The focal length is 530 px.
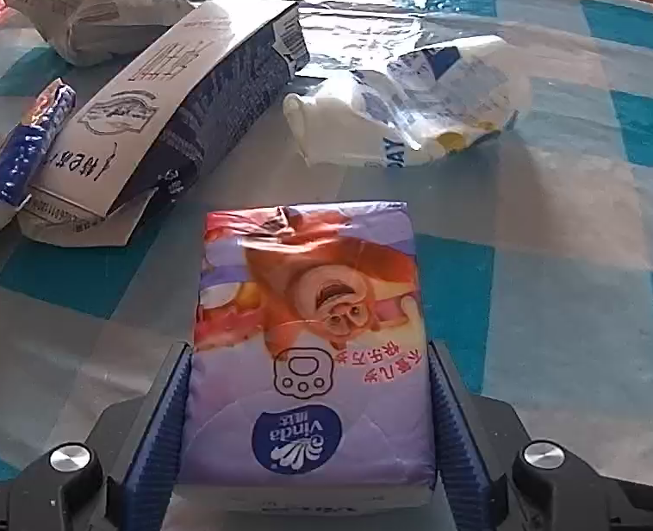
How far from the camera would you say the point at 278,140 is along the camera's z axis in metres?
0.21

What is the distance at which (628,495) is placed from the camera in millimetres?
73

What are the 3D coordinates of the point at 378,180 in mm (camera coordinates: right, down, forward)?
(19, -31, 190)

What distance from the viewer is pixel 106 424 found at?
0.09 m

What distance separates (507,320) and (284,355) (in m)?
0.07

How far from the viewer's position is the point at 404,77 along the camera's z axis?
200 millimetres

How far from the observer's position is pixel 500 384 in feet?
0.46

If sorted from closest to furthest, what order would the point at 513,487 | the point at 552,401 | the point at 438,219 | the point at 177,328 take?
the point at 513,487 < the point at 552,401 < the point at 177,328 < the point at 438,219

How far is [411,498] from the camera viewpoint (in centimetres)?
10.3

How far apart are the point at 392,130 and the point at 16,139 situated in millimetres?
134

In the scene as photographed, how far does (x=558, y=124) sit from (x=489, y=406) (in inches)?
6.17

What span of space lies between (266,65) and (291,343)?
140 mm

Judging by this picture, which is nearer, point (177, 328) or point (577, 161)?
point (177, 328)

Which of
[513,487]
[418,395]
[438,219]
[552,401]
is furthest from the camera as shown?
[438,219]

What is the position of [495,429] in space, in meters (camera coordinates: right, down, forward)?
(0.030, 0.030, 0.088)

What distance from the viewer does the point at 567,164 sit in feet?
0.63

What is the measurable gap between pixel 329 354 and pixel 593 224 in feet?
0.38

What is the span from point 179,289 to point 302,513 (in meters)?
0.08

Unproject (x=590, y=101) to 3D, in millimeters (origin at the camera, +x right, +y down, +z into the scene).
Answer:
(123, -74, 216)

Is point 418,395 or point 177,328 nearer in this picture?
point 418,395

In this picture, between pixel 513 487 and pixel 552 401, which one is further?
pixel 552 401

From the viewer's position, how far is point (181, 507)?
122mm

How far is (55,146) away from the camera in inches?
6.92
